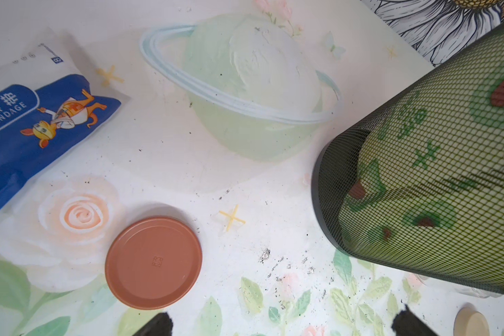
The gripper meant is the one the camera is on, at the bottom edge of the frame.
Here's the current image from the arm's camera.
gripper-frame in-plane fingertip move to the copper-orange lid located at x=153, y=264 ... Left 12.4 cm; down 6.2 cm
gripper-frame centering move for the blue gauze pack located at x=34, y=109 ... Left 19.3 cm; up 6.4 cm
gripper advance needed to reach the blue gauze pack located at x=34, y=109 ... 12.3 cm
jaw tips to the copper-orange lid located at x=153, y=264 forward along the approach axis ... 10.2 cm
